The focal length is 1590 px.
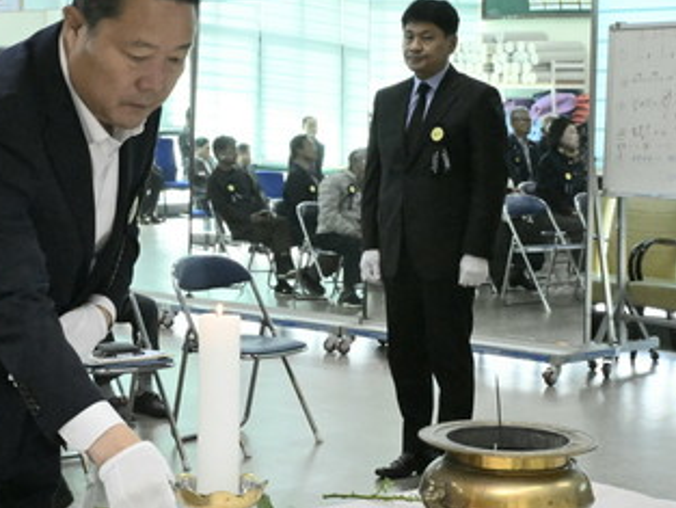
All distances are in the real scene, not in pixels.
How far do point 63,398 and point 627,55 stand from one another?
21.7 ft

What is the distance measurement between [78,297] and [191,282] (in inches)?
168

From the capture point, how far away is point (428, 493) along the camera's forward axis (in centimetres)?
184

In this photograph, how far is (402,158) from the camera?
5.50 meters

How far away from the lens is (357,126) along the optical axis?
916 centimetres

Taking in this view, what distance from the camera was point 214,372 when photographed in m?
1.54

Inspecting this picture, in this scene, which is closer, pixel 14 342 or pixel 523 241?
pixel 14 342

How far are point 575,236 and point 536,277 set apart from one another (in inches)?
13.2

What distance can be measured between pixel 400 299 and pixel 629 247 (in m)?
3.82

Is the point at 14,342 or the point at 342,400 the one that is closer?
the point at 14,342

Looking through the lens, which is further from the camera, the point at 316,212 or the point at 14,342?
the point at 316,212

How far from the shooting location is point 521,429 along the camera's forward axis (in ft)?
6.24

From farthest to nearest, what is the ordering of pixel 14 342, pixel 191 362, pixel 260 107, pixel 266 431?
pixel 260 107, pixel 191 362, pixel 266 431, pixel 14 342

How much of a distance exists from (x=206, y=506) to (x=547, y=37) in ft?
22.7

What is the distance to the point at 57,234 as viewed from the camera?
1916mm

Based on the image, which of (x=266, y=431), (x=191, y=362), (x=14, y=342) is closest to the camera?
(x=14, y=342)

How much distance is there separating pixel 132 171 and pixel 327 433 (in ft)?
14.8

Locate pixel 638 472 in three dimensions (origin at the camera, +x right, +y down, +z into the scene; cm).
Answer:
(109, 79, 582)

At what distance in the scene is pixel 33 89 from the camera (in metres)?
1.89

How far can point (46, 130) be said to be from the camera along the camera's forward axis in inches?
74.4

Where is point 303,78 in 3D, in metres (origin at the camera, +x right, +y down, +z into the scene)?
(-0.20, -1.02, 9.37)

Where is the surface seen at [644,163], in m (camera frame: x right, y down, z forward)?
(1.53, -0.45, 8.03)

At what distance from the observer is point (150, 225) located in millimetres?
10786
